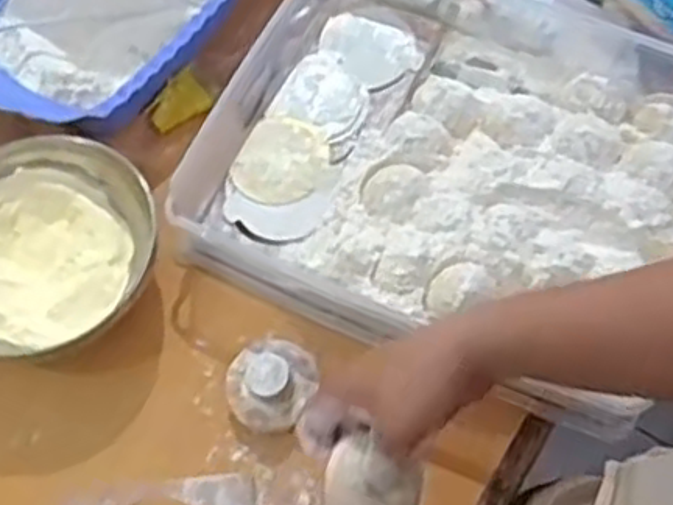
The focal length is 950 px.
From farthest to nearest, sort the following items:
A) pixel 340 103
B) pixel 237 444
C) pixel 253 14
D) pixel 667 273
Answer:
pixel 253 14
pixel 340 103
pixel 237 444
pixel 667 273

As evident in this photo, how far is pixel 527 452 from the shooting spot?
659mm

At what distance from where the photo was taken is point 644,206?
0.68 meters

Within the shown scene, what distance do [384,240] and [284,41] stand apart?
208 mm

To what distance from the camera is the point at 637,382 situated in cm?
49.3

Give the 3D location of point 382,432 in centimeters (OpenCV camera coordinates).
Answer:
(2.4, 9.6, 51.5)

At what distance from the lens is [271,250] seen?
0.69 m

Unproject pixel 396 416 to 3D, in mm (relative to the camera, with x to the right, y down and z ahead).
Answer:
(32, 87, 511)

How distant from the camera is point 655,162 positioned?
27.45 inches

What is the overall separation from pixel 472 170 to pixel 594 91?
0.12m

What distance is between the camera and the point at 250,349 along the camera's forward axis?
67.4 cm

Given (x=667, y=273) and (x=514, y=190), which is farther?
(x=514, y=190)

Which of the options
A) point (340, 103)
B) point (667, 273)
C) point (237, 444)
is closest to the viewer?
point (667, 273)

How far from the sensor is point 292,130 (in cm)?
73.1

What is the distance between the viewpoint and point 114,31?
765 mm

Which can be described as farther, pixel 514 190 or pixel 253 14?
pixel 253 14

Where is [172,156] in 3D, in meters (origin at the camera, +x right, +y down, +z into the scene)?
(-0.132, -0.077, 0.759)

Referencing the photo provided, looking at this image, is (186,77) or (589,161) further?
(186,77)

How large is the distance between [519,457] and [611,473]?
0.33 metres

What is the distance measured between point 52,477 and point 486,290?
0.32 meters

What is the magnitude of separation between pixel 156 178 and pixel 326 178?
0.14 meters

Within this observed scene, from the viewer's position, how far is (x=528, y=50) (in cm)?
76.5

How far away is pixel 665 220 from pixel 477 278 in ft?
0.47
